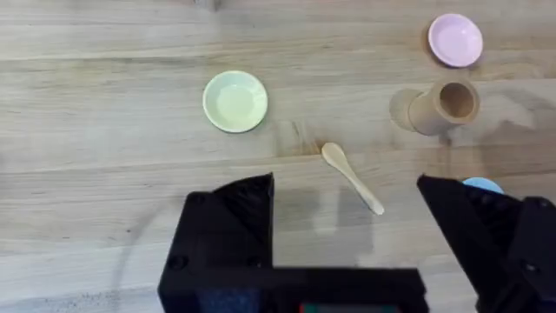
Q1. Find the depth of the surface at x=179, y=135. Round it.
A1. 0.39 meters

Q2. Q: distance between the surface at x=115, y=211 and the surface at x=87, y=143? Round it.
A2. 0.09 meters

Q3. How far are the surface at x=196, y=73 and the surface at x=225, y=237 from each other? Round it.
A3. 0.33 meters

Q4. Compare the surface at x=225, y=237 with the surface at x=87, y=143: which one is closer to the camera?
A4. the surface at x=225, y=237

